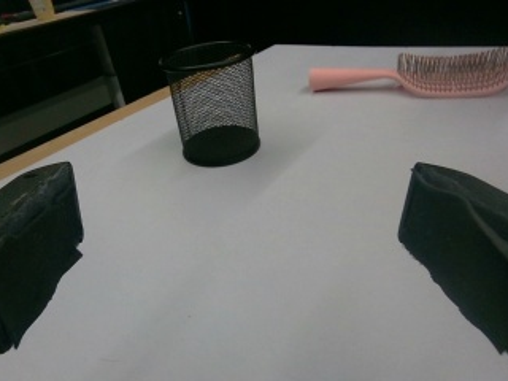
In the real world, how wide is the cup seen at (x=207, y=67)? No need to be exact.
To fit around the cup seen at (x=207, y=67), the fingers should spread 8cm.
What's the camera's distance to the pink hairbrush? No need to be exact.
The depth of the pink hairbrush is 42cm.
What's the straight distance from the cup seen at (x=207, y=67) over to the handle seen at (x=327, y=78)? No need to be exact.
The cup seen at (x=207, y=67) and the handle seen at (x=327, y=78) are 24cm apart.
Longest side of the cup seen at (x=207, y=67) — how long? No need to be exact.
From one end to the other, the cup seen at (x=207, y=67) is roughly 13cm.
